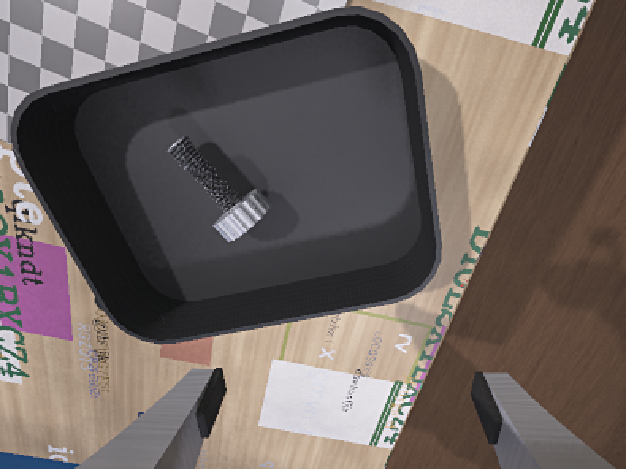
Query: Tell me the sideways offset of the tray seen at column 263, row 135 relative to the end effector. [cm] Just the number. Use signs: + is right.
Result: -4
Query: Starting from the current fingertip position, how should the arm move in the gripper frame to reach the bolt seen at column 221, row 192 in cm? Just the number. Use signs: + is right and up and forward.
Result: -5, 2, 7
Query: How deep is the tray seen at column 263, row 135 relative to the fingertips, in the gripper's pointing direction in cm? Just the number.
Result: 9
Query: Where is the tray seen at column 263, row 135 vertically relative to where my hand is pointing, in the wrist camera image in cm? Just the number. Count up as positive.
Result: 4
